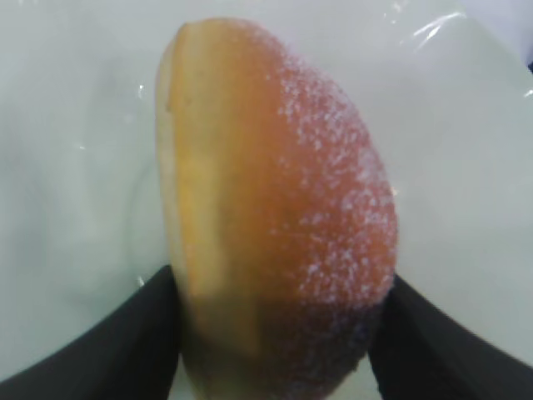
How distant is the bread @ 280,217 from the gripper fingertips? Approx. 4.3cm.
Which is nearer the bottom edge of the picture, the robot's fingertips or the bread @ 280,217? The robot's fingertips.
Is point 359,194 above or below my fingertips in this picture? Above.
